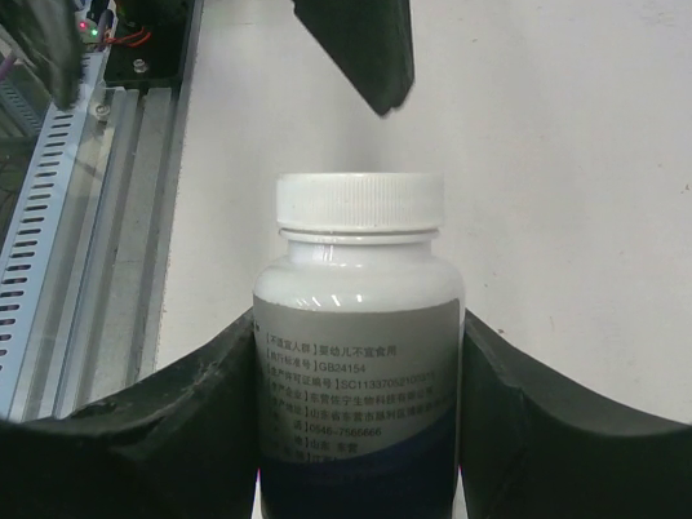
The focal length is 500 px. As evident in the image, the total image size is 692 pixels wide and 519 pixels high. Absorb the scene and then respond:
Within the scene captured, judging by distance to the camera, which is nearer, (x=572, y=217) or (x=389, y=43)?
(x=389, y=43)

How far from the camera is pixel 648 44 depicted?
480mm

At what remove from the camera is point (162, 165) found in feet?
1.382

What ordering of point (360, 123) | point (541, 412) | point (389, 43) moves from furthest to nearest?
point (360, 123), point (389, 43), point (541, 412)

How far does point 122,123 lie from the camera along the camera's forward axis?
44.9cm

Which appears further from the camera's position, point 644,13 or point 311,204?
point 644,13

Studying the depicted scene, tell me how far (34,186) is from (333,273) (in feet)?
1.342

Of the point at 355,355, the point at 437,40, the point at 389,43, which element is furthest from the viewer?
the point at 437,40

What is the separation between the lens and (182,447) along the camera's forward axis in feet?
0.246

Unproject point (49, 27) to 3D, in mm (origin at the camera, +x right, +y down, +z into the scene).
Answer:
(-56, -44, 97)

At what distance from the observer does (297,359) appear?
0.333ft

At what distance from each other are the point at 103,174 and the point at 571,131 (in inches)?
15.61

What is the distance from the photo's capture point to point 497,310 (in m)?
0.344

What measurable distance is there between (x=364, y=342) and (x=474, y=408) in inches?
1.32

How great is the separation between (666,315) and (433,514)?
0.308 metres

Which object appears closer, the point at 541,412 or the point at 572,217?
the point at 541,412

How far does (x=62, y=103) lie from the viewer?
10.2 centimetres

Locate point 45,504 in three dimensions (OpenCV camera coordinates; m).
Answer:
(-0.029, 0.024, 0.049)

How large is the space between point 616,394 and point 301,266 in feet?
0.945

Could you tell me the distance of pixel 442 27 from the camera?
498 mm

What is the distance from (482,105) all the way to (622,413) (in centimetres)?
41.1

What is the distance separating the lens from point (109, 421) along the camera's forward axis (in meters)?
0.068

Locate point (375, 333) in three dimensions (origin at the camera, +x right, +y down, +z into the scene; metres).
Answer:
(0.006, 0.014, 0.098)
